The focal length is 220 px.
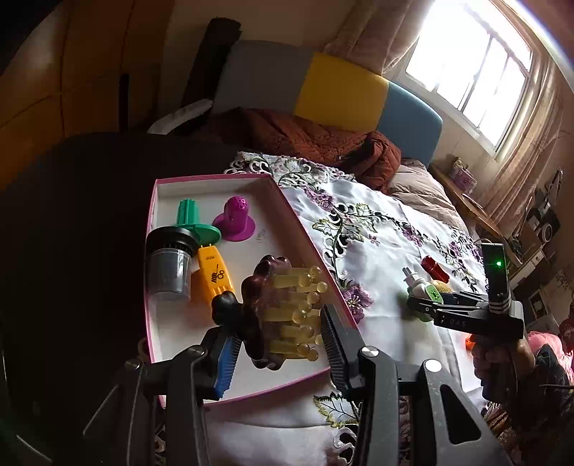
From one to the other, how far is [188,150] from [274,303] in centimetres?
44.4

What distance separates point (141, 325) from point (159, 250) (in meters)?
0.078

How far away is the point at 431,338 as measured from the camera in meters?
0.255

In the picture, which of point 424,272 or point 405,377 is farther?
point 424,272

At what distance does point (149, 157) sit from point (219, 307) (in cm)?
42.7

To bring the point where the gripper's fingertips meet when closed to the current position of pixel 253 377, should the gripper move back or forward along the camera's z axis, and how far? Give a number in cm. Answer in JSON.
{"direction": "forward", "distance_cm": 4.3}

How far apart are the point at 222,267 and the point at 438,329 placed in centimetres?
33.1

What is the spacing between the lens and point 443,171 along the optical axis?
1.167 metres

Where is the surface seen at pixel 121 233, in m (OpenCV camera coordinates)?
(-0.214, -0.023, 0.238)

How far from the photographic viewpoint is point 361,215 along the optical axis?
0.403 meters

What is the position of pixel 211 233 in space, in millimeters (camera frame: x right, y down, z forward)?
(-79, -19, 237)

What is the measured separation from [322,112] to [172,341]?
38.65 inches

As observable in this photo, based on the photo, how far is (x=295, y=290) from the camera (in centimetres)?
10.5

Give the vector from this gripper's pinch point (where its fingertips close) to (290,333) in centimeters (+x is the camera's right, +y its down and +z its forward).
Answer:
(0.4, 0.4, -3.3)

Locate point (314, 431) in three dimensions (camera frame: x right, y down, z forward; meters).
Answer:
(0.029, 0.163, 0.149)

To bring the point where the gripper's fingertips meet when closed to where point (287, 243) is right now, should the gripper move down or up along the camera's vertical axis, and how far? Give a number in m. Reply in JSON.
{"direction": "up", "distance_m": 0.044}

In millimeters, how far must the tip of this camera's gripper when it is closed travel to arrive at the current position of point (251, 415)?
111

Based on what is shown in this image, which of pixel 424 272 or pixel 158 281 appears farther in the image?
pixel 424 272

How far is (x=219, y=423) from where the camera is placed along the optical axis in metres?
0.138

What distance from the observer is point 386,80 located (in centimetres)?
73.0

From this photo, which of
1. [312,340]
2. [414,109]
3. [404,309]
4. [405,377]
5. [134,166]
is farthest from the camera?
[414,109]

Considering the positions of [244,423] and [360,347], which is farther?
[244,423]

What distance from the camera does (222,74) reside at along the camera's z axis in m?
0.729

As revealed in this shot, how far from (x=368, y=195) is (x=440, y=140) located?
118.0 centimetres

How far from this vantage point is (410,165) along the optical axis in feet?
2.873

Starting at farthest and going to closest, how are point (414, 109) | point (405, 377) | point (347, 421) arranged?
point (414, 109) > point (347, 421) > point (405, 377)

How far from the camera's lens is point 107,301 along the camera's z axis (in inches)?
7.01
